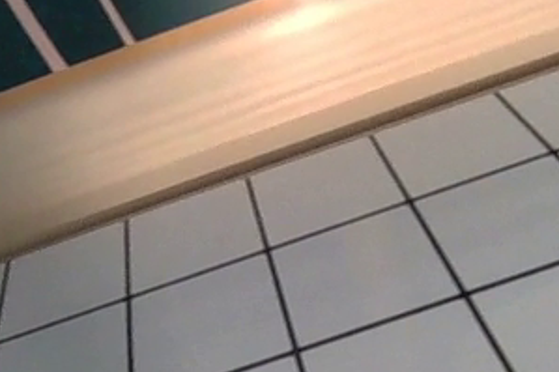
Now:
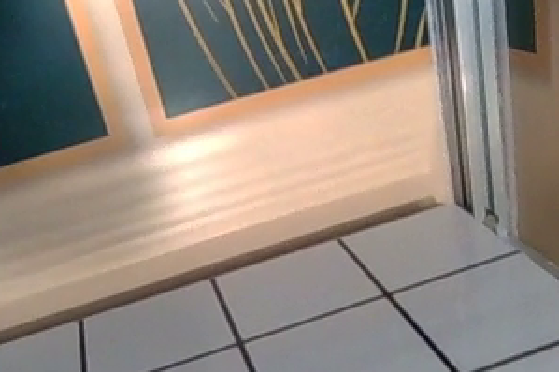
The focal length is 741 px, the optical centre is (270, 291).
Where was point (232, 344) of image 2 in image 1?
[402, 202]
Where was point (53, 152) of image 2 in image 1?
[217, 13]
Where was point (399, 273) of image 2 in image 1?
out of view
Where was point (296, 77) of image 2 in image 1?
out of view
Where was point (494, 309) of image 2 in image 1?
out of view
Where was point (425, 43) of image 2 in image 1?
out of view
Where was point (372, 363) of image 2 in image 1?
[546, 221]
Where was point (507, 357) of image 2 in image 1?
out of view
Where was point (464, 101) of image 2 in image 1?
out of view
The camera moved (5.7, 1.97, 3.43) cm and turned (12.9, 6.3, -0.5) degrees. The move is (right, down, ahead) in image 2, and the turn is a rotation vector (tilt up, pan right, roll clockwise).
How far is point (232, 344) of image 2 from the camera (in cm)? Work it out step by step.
Same point in image 1: (402, 202)
Lens distortion: small
Without the rotation = (402, 202) rotated by (-12.9, -6.3, 0.5) degrees = (319, 371)
Disparity in x = 319 - 232 = 87 px
Pixels from centre = 319 - 270 = 49 px
Depth = (focal length * move right - pixels from centre * move ahead) / disparity = (741 * 5.7 - 49 * 3.43) / 87 = (4223.7 - 168.07) / 87 = 4055.63 / 87 = 46.6 cm
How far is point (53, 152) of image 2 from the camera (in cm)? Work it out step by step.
Same point in image 1: (217, 13)
Lens distortion: small
Without the rotation = (217, 13) rotated by (-12.9, -6.3, 0.5) degrees = (141, 188)
Disparity in x = 141 - 53 = 88 px
Pixels from centre = 141 - 270 = -129 px
Depth = (focal length * move right - pixels from centre * move ahead) / disparity = (741 * 5.7 - (-129) * 3.43) / 88 = (4223.7 - (-442.47)) / 88 = 4666.17 / 88 = 53.0 cm
